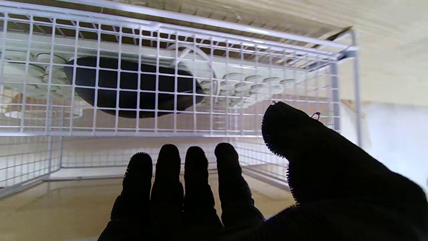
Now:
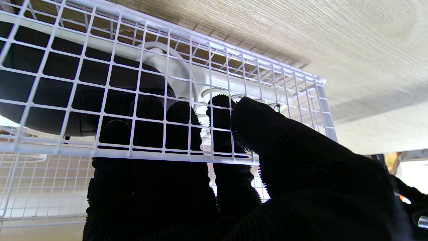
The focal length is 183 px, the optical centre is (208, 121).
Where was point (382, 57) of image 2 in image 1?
out of view
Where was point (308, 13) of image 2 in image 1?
out of view
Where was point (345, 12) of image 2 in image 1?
out of view
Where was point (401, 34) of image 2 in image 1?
out of view
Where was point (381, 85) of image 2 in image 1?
out of view
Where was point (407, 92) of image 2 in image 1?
out of view
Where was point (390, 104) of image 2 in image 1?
out of view
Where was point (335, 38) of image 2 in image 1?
out of view
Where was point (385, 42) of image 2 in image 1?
out of view
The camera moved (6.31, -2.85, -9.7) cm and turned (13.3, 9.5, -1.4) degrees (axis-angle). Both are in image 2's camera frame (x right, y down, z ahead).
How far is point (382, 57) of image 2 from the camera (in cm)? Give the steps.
Same point in image 1: out of view, so can't triangulate
Depth ≈ 16.3 cm
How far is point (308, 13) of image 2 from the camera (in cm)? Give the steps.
Same point in image 1: out of view, so can't triangulate
Depth ≈ 12.0 cm
